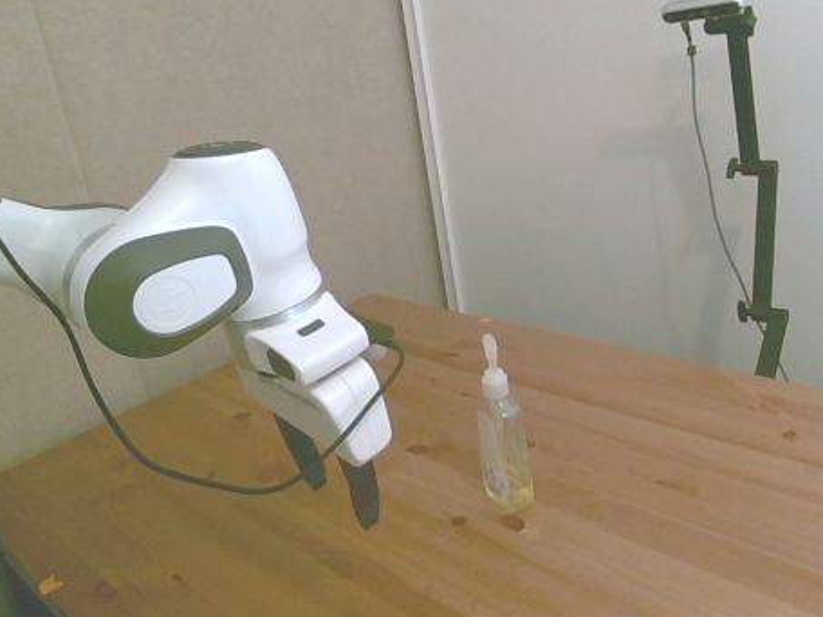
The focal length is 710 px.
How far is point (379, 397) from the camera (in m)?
0.558
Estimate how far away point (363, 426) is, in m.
0.548
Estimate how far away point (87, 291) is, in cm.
46.9
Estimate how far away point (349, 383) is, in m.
0.544
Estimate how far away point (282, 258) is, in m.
0.550
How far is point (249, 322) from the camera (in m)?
0.553
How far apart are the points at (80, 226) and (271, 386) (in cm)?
20.7
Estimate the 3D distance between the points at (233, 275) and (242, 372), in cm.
20.2
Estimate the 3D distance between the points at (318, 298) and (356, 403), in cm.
9.1
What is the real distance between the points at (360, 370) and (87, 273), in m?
0.202
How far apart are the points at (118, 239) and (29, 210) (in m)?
0.110
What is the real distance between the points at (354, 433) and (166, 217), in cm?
21.1
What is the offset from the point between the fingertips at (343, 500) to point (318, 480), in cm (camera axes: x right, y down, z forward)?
-2.9, -0.9, 2.6
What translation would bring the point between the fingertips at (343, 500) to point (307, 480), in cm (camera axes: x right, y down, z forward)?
-3.8, -1.2, 1.8
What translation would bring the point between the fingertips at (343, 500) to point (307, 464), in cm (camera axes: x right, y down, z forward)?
-3.7, -2.8, 1.6
